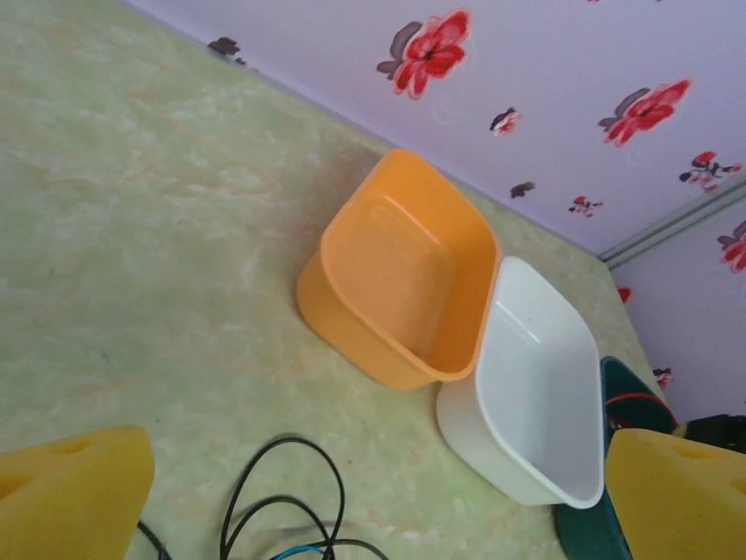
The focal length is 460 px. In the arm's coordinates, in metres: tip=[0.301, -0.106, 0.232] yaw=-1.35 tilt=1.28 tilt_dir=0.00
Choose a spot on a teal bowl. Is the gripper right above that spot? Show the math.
Teal bowl: pixel (589, 533)
Going straight down, the gripper lands at: (126, 556)
Error right in the picture ≈ 0.362 m
Error up in the picture ≈ 0.049 m
Picture right, in the arm's axes = (cos(yaw), sin(yaw)) = (cos(-1.35), sin(-1.35)) = (0.219, -0.976)
Picture up, in the arm's axes = (-sin(yaw), cos(yaw)) = (0.976, 0.219)
Move = error right * picture right + error up * picture up = 0.362 * (0.219, -0.976) + 0.049 * (0.976, 0.219) = (0.127, -0.343) m
Goal = tip + move = (0.301, -0.106) + (0.127, -0.343) = (0.428, -0.449) m
Length of the move = sqrt(0.127^2 + (-0.343)^2) = 0.366 m
Lined up (within 0.02 m)? 0.366 >= 0.02, so no
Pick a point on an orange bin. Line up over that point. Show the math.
Orange bin: pixel (394, 286)
Going straight down, the gripper lands at: (126, 556)
Error right in the picture ≈ 0.168 m
Error up in the picture ≈ 0.252 m
Picture right, in the arm's axes = (cos(yaw), sin(yaw)) = (cos(-1.35), sin(-1.35)) = (0.219, -0.976)
Picture up, in the arm's axes = (-sin(yaw), cos(yaw)) = (0.976, 0.219)
Move = error right * picture right + error up * picture up = 0.168 * (0.219, -0.976) + 0.252 * (0.976, 0.219) = (0.283, -0.109) m
Goal = tip + move = (0.301, -0.106) + (0.283, -0.109) = (0.584, -0.215) m
Length of the move = sqrt(0.283^2 + (-0.109)^2) = 0.303 m
Already lined up (within 0.02 m)? 0.303 >= 0.02, so no
